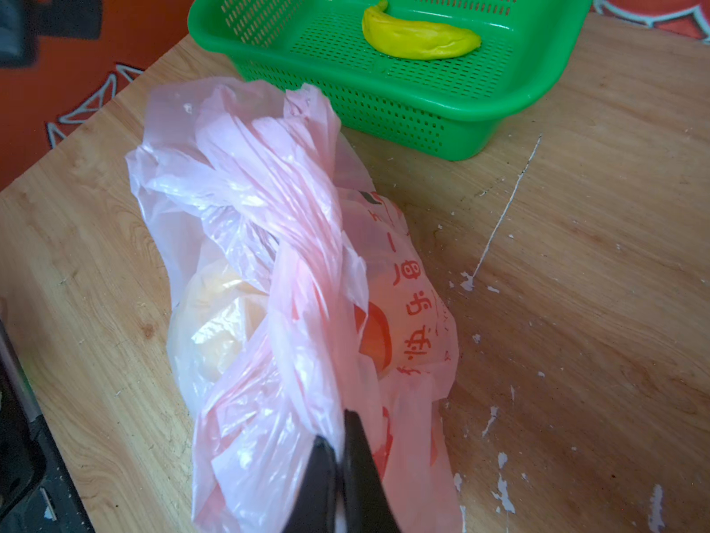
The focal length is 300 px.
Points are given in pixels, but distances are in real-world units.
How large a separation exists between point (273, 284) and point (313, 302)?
14 millimetres

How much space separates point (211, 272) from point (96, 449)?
0.25 metres

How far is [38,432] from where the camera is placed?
10.69 inches

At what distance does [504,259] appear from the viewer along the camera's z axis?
0.27 m

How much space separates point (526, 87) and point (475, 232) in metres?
0.11

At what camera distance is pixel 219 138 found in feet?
0.36

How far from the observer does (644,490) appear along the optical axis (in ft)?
0.69

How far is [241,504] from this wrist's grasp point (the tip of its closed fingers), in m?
0.04

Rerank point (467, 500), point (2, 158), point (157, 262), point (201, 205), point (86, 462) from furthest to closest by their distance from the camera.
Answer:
point (2, 158) → point (157, 262) → point (86, 462) → point (467, 500) → point (201, 205)

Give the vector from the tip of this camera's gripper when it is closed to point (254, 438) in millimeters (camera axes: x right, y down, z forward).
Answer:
(-27, 4, 1)

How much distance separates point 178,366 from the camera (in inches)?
5.48

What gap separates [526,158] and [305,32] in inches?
13.57

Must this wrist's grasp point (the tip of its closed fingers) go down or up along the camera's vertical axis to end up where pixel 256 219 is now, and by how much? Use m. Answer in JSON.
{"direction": "up", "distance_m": 0.063}

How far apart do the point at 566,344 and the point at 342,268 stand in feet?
0.75

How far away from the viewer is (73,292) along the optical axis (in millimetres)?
320

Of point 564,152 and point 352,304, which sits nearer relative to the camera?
point 352,304

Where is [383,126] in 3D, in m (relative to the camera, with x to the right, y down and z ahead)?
(0.029, -0.136, 0.305)

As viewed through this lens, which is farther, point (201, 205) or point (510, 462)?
point (510, 462)

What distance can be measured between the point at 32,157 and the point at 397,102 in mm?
573

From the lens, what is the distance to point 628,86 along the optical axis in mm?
322

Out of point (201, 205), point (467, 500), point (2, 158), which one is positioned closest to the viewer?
point (201, 205)

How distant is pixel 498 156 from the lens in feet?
1.03

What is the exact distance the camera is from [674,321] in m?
0.24

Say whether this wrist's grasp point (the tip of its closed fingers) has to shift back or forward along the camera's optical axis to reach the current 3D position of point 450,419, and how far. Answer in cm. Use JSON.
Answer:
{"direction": "forward", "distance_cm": 14.0}

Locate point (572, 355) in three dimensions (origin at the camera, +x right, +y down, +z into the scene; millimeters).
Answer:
(168, 64, 242)

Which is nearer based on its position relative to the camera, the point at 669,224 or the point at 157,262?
the point at 669,224

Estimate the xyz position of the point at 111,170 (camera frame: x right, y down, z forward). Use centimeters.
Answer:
(-32.7, -12.1, 38.0)
